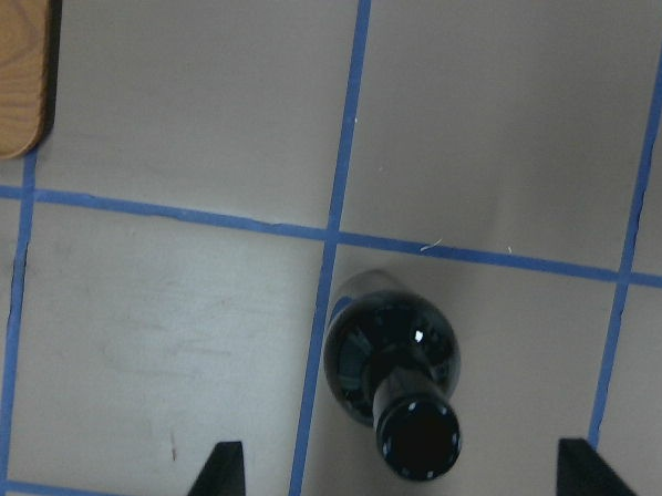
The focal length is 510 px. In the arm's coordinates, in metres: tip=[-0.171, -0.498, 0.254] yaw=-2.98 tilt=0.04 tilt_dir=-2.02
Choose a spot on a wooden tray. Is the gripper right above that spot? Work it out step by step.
Wooden tray: pixel (28, 21)
Going straight down, the gripper lands at: (393, 437)
Gap right in the picture: about -0.256 m
Gap up in the picture: about 0.231 m
Picture right, in the arm's axes = (cos(yaw), sin(yaw)) = (cos(-2.98), sin(-2.98)) = (-0.987, -0.161)
Picture up, in the arm's axes = (-sin(yaw), cos(yaw)) = (0.161, -0.987)
Move = gap right * picture right + gap up * picture up = -0.256 * (-0.987, -0.161) + 0.231 * (0.161, -0.987) = (0.290, -0.187) m
Goal = tip + move = (-0.171, -0.498) + (0.290, -0.187) = (0.119, -0.685) m
Distance to move = sqrt(0.290^2 + (-0.187)^2) = 0.345 m
Lined up (within 0.02 m)? 0.345 >= 0.02, so no
